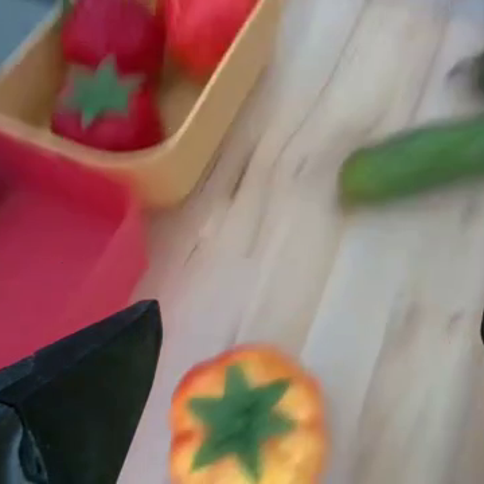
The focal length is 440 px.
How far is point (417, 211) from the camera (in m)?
0.294
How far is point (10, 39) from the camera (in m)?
1.456
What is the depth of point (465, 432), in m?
0.240
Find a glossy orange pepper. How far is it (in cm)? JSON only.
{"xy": [241, 416], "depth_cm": 18.3}
